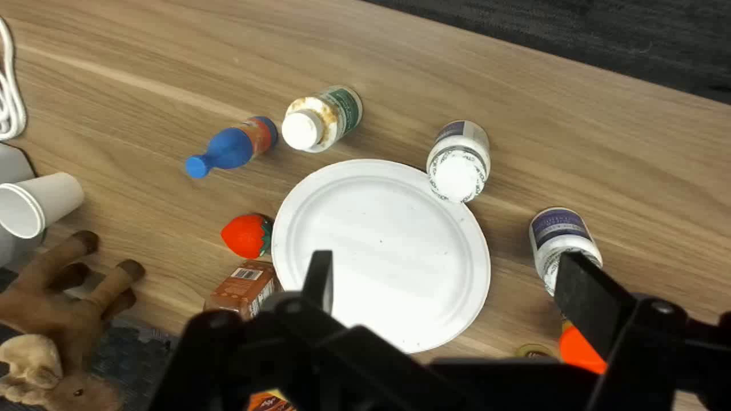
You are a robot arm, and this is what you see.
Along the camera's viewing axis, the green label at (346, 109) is 33.2 centimetres out.
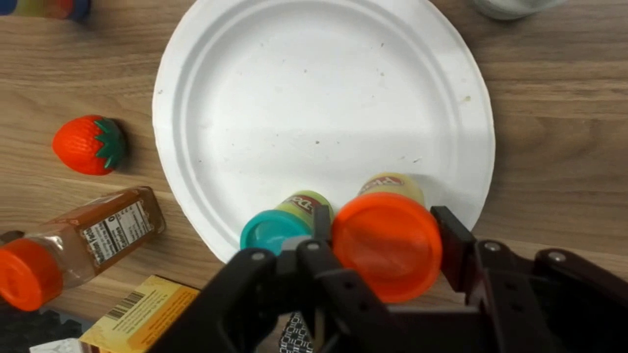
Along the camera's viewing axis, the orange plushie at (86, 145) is 25.6 centimetres out.
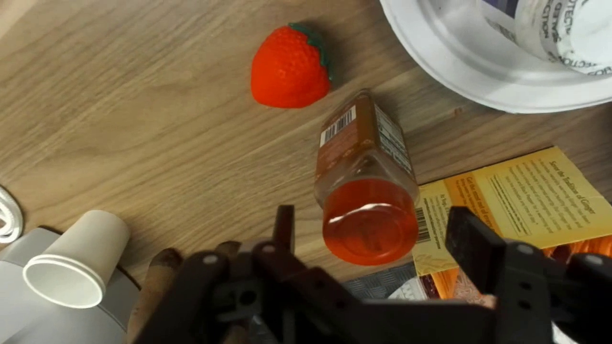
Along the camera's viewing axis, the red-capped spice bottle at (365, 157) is 17.0 centimetres out.
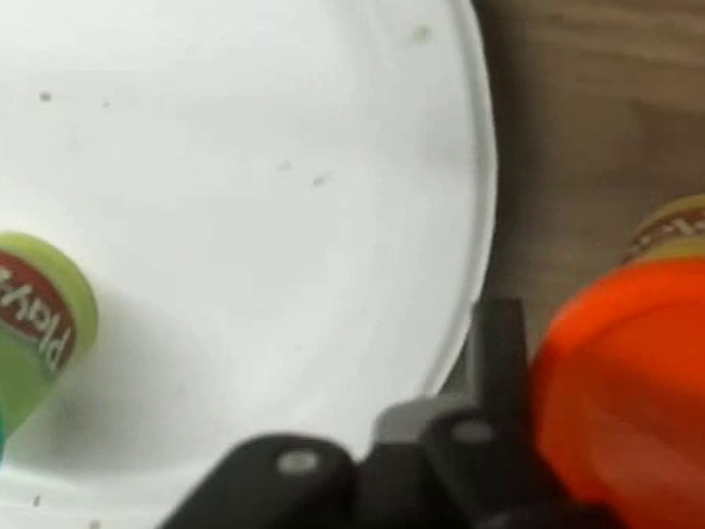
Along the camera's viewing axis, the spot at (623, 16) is 21.5 centimetres out.
